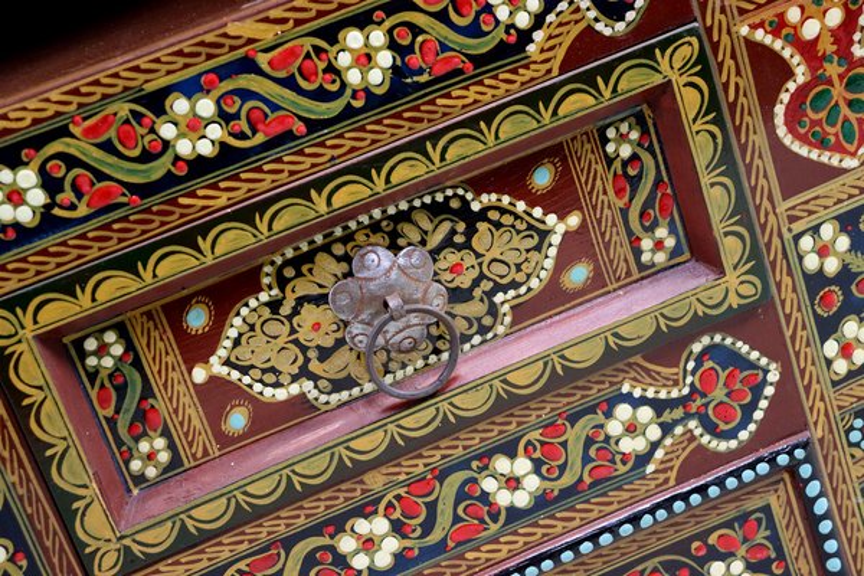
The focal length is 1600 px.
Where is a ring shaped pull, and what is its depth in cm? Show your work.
Position in the image: (450, 359)
Edge pixels: (379, 389), (448, 316)
Apparent span = sqrt((448 - 379)^2 + (389 - 316)^2) = 100 px
Physical span: about 3.4 cm
Distance from the camera = focal length * physical span / apparent span = 1600 * 3.4 / 100 = 54.4 cm
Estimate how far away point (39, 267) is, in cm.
51.1
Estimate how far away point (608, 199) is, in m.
0.56
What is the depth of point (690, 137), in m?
0.55
